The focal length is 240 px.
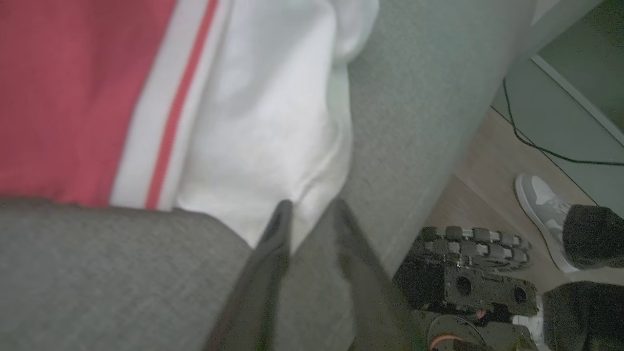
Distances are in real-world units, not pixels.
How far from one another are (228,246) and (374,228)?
78 mm

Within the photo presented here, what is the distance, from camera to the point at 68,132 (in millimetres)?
87

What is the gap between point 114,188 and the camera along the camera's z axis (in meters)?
0.090

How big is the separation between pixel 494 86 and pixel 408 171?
0.150 m

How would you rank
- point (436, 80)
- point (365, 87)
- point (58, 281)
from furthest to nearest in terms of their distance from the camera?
point (436, 80) > point (365, 87) > point (58, 281)

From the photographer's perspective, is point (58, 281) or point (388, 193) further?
point (388, 193)

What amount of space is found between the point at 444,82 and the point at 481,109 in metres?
0.043

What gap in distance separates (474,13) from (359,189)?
0.254 m

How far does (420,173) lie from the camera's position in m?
0.157

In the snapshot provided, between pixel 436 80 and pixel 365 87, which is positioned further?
pixel 436 80

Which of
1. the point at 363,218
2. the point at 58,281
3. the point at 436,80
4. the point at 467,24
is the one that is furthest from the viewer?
the point at 467,24

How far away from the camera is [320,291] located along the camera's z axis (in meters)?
0.114

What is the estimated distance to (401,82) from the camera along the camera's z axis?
0.171 meters

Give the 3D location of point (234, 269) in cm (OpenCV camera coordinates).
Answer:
(-3.3, 3.6, 10.1)

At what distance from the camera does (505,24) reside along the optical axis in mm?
255

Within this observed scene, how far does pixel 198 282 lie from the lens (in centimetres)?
9.5

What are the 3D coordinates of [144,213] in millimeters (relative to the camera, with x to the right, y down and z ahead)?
(-67, 11, 94)

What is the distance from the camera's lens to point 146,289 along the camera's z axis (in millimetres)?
88

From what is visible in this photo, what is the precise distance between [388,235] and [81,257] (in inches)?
5.51

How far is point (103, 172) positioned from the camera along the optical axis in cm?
8.9

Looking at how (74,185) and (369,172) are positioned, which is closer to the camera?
(74,185)

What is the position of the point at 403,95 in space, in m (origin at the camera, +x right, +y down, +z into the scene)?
(0.065, -0.064, 0.168)

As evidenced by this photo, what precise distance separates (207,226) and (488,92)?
252mm
